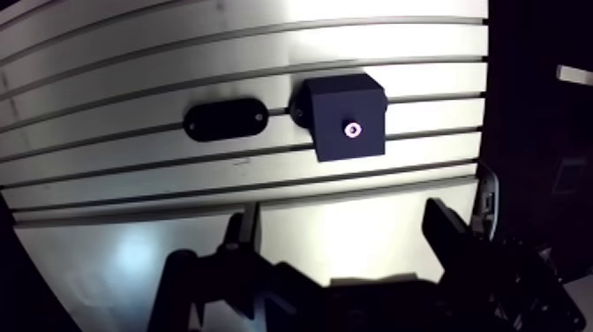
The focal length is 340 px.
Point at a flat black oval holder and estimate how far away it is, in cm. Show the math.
Position in the image: (227, 121)
Opposite edges: (182, 125), (269, 113)
Size in the image = √((269 - 182)² + (125 - 113)²) = 88 px
True size ≈ 10.7 cm
Depth = focal length × true size / size in the image = 340 × 10.7 / 88 = 41.3 cm
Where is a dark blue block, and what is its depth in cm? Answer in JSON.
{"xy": [344, 116], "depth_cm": 33.4}
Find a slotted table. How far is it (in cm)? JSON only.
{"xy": [133, 80], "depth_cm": 37.9}
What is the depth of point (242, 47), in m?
0.366
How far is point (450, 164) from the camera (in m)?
0.446
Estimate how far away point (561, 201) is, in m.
1.677
